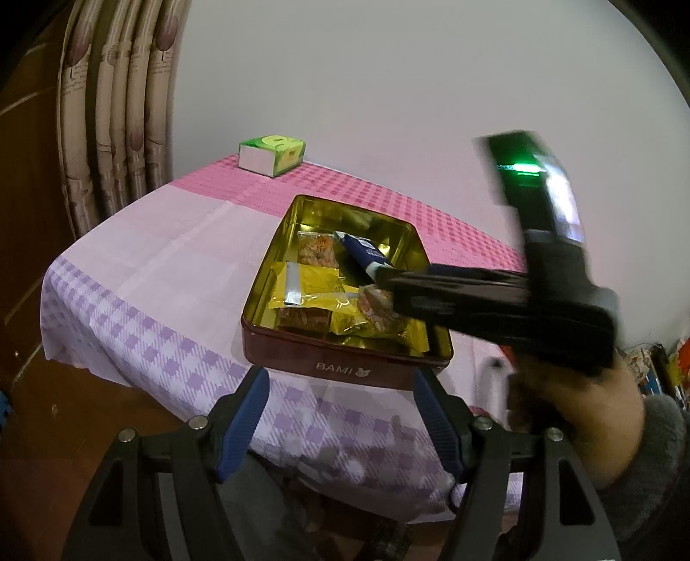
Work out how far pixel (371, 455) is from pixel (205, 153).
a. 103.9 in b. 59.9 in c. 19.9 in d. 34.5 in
d.
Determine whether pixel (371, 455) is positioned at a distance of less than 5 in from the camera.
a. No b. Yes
a.
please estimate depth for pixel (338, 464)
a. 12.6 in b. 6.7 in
b.
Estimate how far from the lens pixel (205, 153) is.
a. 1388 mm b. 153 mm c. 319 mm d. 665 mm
d.
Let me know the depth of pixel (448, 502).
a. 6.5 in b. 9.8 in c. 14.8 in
a.
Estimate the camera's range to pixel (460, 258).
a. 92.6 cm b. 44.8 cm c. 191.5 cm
b.
